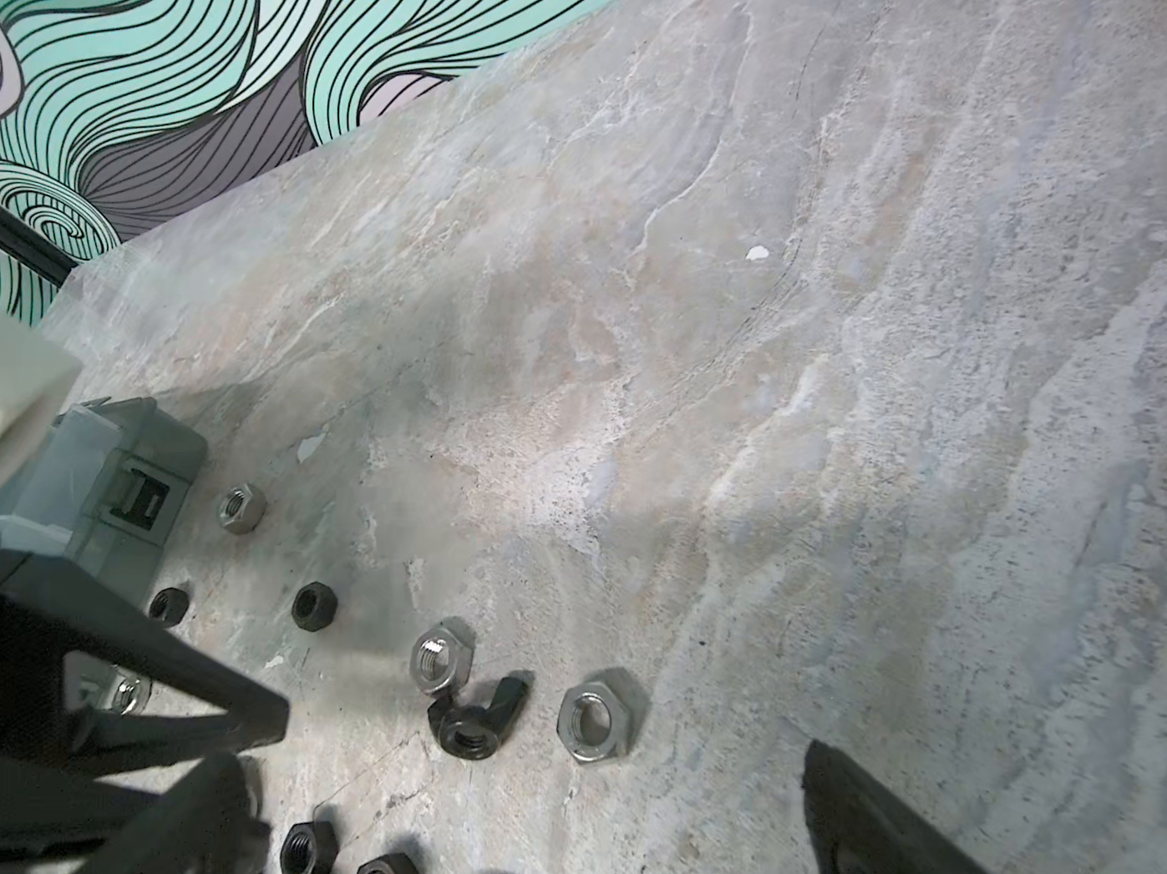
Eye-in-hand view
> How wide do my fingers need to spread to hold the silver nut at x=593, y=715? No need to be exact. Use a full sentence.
For the silver nut at x=593, y=715, the width is 2 cm.
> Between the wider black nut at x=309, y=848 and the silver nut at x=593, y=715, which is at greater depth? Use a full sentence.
In terms of distance to the camera, between the wider black nut at x=309, y=848 and the silver nut at x=593, y=715 the larger belongs to the wider black nut.
